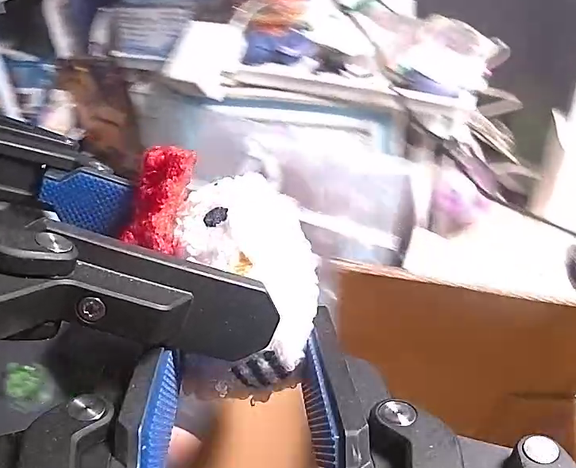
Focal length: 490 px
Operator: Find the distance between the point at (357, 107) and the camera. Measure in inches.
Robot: 14.9 in.
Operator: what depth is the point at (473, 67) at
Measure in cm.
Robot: 33.8 cm.
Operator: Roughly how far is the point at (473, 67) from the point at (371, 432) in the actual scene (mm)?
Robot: 329 mm.
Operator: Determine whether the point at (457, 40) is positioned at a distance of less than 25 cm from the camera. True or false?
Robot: False.
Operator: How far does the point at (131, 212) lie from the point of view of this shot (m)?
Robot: 0.135 m.
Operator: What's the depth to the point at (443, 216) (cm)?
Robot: 41.9 cm.
